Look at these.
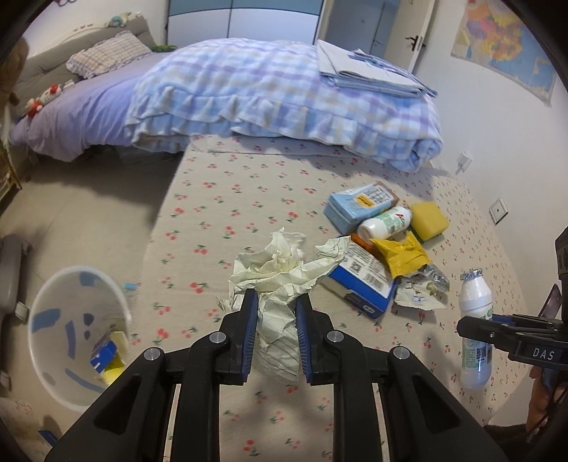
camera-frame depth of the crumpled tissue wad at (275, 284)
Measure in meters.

0.115

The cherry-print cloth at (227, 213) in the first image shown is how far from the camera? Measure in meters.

0.277

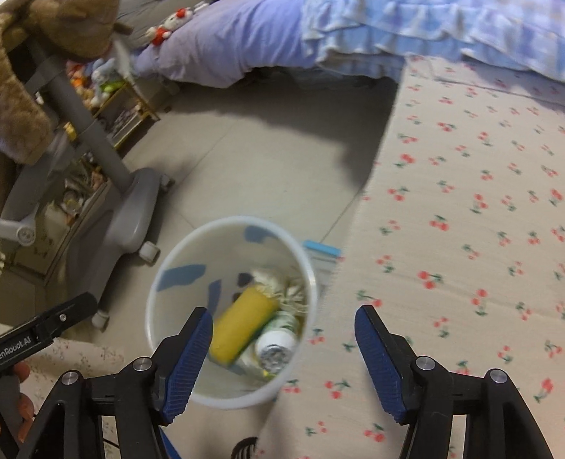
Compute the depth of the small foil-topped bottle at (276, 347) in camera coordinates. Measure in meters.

0.190

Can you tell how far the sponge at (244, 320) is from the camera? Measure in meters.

0.279

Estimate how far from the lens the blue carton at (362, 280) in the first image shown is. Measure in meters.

0.220

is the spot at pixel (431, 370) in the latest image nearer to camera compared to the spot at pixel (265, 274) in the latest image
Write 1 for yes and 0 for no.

1

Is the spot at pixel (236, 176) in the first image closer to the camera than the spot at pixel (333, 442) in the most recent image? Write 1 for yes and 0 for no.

0

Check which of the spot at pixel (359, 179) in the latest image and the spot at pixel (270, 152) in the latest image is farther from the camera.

spot at pixel (270, 152) in the latest image

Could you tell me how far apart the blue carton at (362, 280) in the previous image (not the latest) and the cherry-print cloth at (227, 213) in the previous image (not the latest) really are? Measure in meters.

0.184

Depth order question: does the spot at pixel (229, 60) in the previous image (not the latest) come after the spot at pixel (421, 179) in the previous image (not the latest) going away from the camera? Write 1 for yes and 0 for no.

0

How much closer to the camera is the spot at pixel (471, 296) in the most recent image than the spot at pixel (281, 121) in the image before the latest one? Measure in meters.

0.206

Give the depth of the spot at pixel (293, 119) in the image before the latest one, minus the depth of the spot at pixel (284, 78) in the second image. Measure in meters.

-0.623

